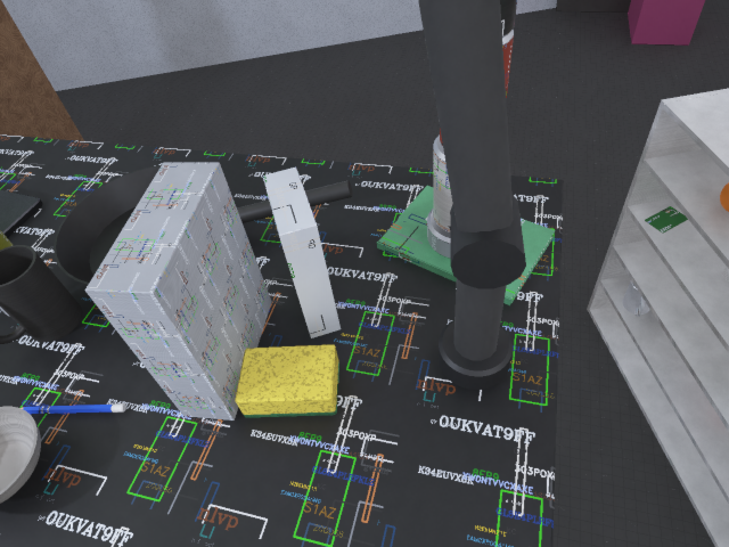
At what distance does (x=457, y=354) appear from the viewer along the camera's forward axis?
54.2cm

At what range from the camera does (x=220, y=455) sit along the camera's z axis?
0.53 metres

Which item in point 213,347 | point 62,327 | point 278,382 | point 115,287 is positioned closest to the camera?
point 115,287

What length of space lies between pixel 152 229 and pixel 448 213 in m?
0.33

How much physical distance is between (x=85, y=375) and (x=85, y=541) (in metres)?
0.19

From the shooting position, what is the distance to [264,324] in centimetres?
63.7

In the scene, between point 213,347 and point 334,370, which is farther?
point 334,370

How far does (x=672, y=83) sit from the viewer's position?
2.38 metres

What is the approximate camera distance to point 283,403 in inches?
20.93

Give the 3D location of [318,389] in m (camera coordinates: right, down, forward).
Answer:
(-0.046, 0.116, 0.529)

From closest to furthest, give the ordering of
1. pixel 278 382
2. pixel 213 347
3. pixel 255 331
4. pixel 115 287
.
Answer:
pixel 115 287 → pixel 213 347 → pixel 278 382 → pixel 255 331

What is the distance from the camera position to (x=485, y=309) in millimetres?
470

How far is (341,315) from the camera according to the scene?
0.63 metres

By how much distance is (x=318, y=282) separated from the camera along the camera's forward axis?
0.55 m

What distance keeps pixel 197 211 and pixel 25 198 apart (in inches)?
21.33

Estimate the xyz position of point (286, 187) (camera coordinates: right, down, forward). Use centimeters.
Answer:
(-7.9, -8.7, 53.3)

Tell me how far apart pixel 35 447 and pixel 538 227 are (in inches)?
24.16

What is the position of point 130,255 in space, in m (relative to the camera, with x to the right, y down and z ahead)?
(-0.188, -0.014, 0.425)

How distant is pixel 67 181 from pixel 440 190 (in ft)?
2.10

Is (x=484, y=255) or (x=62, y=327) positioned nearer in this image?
(x=484, y=255)

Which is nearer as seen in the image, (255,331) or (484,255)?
(484,255)

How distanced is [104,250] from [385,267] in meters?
0.40

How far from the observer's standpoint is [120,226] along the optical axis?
777 millimetres
